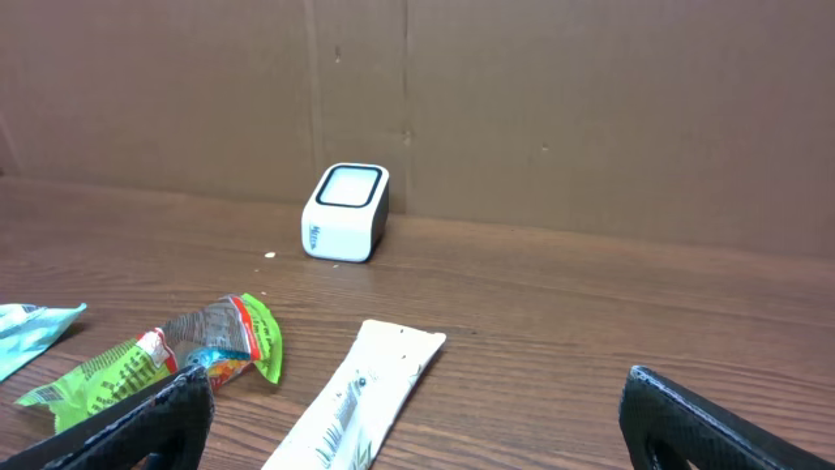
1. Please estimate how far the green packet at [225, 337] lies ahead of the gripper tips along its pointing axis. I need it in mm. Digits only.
195
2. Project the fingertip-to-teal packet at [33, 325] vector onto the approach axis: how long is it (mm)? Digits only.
227
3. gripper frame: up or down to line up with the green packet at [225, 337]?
down
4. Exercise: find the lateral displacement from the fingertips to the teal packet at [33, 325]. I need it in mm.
left 336
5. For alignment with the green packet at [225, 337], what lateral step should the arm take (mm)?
left 150
